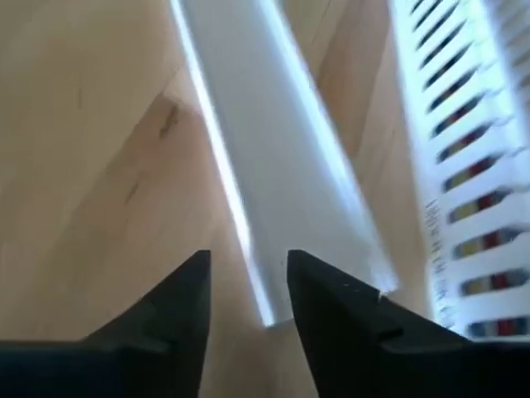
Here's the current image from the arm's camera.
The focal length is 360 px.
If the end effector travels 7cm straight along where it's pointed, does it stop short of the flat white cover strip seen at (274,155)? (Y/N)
N
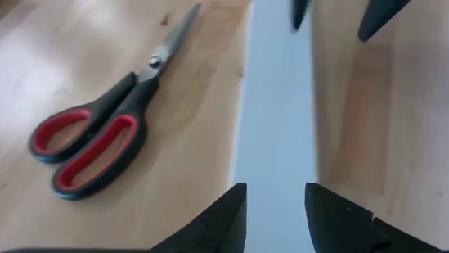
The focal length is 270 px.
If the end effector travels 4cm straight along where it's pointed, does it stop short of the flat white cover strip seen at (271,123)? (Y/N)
Y
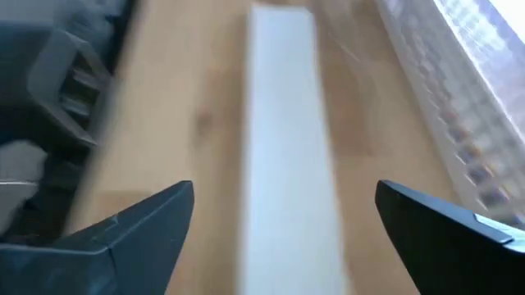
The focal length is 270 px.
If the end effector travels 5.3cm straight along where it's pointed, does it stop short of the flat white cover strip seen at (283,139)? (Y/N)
Y
